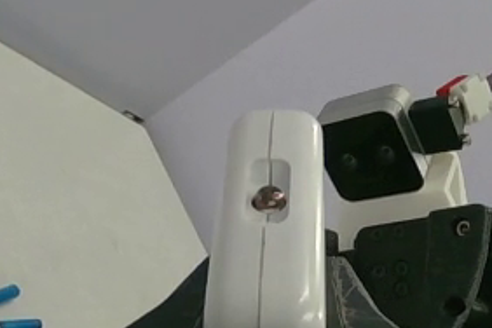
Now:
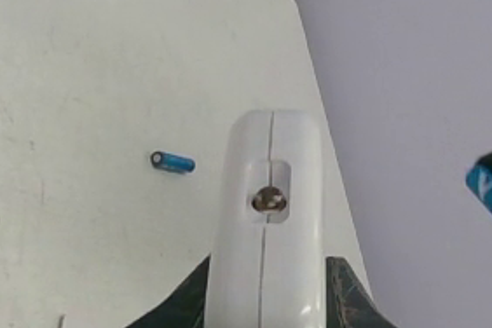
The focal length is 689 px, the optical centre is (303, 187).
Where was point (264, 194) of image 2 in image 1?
moved
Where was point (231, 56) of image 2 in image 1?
[73, 200]
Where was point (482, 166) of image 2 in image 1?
hidden
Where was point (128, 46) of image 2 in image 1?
out of view
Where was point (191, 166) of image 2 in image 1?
[36, 325]
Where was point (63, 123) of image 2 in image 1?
out of view
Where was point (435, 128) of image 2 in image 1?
hidden
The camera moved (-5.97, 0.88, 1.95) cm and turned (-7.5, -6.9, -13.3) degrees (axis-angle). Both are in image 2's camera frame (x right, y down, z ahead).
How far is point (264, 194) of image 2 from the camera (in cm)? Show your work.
Same point in image 1: it moved, so can't triangulate
Depth ≈ 10.4 cm
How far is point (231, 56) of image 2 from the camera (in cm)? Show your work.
Same point in image 1: (73, 200)
Lens distortion: small
Corrected for the turn = (73, 200) rotated by (7.5, 6.9, 13.3) degrees = (173, 68)
Shift in x = 173 − 231 = -58 px
Pixels from centre = 173 − 303 = -130 px
Depth = (focal length × move right − pixels from centre × move ahead) ÷ shift = (689 × (-5.97) − (-130) × 1.95) ÷ (-58) = (-4113.33 − (-253.5)) ÷ (-58) = -3859.83 ÷ (-58) = 66.5 cm
